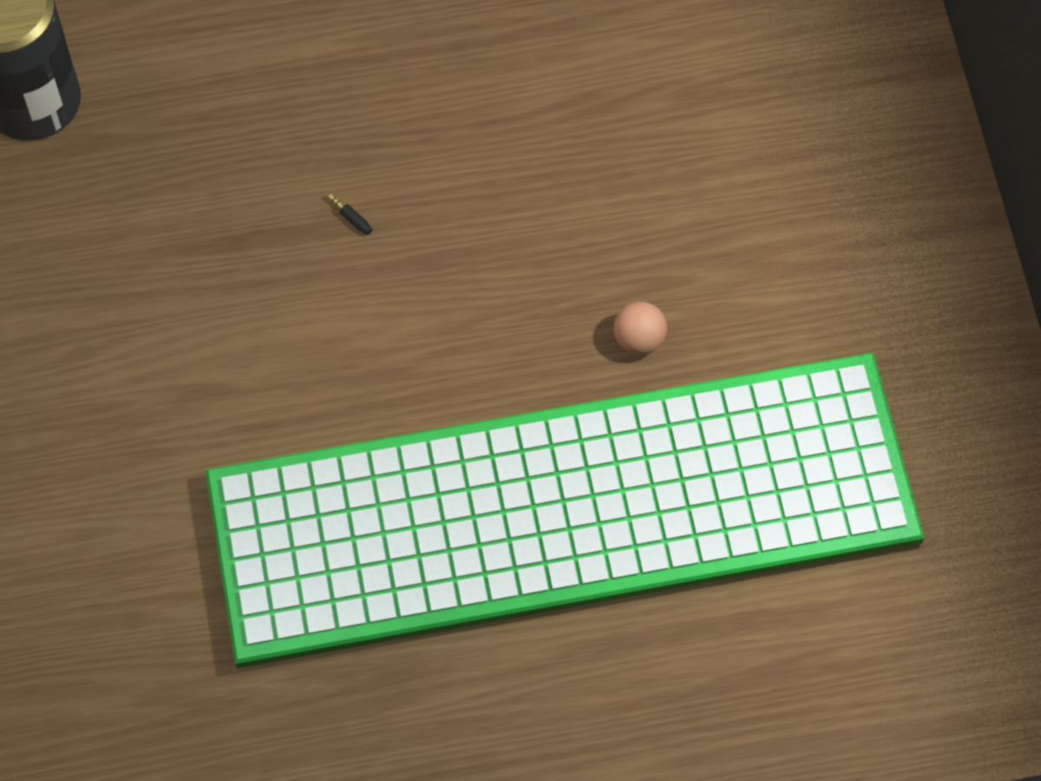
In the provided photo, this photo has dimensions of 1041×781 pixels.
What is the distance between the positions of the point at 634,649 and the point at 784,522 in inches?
4.87

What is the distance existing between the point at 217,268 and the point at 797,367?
0.385 m

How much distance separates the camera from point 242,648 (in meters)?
1.544

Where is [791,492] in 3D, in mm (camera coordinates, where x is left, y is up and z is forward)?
(-170, -64, 1584)

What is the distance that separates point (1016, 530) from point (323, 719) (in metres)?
0.450

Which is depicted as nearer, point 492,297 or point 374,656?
point 374,656

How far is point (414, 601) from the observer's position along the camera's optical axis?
155.4cm

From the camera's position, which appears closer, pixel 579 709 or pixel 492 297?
pixel 579 709

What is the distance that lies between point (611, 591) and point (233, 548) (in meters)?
0.235

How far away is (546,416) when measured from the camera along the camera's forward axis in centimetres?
160.7

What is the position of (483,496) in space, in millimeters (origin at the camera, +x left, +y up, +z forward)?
(23, -67, 1582)

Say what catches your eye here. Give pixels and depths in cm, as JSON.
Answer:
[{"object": "plug", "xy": [352, 216], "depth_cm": 167.1}]

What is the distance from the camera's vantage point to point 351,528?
1576mm

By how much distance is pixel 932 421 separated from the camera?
1.623 meters

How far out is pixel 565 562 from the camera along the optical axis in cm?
156.5

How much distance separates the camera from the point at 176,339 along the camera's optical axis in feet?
5.391

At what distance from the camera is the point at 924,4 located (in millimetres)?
1750
